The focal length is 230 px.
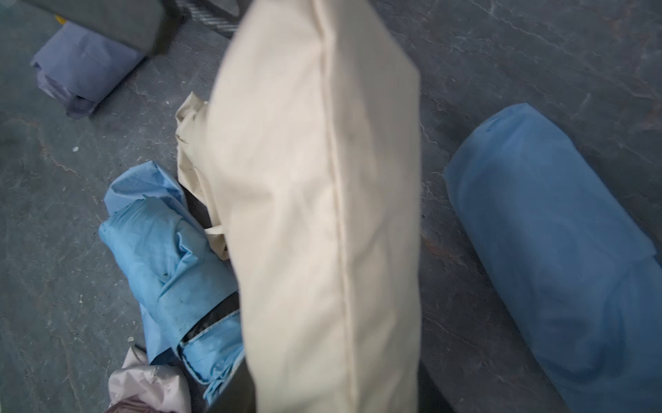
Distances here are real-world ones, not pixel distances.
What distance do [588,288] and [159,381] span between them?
0.897ft

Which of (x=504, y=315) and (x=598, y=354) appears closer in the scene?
(x=598, y=354)

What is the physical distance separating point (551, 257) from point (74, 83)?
434 mm

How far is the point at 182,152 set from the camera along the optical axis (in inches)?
8.30

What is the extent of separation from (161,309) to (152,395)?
7.6 cm

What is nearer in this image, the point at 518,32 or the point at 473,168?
the point at 473,168

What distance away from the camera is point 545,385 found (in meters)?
0.147

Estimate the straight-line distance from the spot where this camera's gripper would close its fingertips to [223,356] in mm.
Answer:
93

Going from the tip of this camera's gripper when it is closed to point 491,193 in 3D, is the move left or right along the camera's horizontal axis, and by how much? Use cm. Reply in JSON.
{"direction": "right", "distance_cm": 10.0}

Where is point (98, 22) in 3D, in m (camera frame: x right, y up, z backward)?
(-0.065, 0.047, -0.066)

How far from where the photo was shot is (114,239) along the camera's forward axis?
178mm

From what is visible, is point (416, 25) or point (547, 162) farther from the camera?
point (416, 25)

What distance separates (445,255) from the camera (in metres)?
0.173

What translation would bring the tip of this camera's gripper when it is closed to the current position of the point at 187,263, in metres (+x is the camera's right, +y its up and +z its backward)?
(-0.098, 0.009, -0.068)

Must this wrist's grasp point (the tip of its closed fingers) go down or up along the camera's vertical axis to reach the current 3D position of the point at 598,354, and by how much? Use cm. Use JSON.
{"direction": "down", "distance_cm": 2.0}

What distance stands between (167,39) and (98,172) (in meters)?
0.288

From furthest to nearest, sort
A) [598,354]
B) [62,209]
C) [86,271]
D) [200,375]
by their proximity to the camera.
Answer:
[62,209]
[86,271]
[200,375]
[598,354]

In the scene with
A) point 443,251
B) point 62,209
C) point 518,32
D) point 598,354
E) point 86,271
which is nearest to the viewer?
point 598,354

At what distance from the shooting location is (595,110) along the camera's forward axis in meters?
0.172

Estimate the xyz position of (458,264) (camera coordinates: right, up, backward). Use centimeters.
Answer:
(9.8, -4.5, -17.0)

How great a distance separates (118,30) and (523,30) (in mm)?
277

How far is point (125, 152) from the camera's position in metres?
0.263

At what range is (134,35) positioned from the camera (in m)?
0.069

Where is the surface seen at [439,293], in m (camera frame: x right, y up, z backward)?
(0.083, -0.064, -0.169)

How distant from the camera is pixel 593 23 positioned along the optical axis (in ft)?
0.607

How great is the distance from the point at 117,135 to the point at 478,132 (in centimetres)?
36.5

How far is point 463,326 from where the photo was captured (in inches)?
6.38
